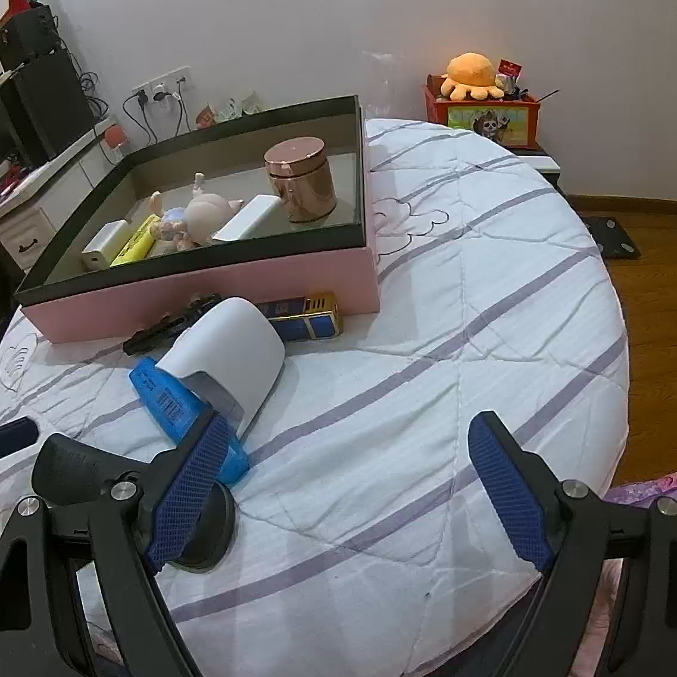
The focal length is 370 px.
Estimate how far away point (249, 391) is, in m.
0.163
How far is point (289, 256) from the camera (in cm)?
18.1
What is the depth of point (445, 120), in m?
0.916
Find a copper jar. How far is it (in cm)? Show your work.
Location: (301, 181)
Edges: (273, 186), (331, 173)
Size in pixels = √((331 - 273)² + (186 - 173)²) = 59 px
Real size ≈ 4.2 cm
Distance from the camera = focal length · real size / size in pixels = 370 · 4.2 / 59 = 26.3 cm
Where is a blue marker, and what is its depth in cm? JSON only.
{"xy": [175, 401], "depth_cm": 17.4}
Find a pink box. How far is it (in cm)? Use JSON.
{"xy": [293, 275], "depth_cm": 19.0}
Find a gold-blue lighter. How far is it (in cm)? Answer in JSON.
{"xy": [309, 318], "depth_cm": 19.2}
